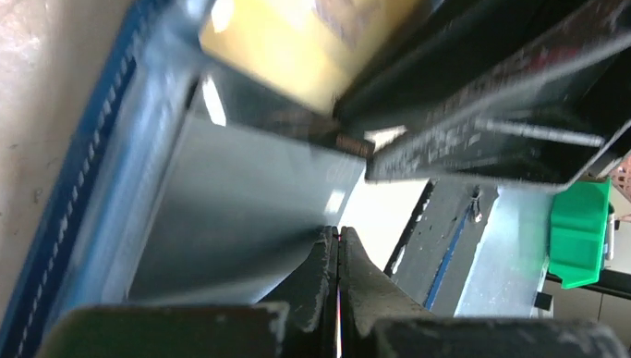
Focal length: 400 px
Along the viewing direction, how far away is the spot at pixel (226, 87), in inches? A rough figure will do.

4

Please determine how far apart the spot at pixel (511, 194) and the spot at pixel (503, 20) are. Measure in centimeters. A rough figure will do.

33

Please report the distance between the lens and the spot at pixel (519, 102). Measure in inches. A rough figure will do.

4

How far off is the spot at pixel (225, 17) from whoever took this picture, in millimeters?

108

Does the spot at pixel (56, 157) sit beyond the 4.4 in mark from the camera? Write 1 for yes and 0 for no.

0

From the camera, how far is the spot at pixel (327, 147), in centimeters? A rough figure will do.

15

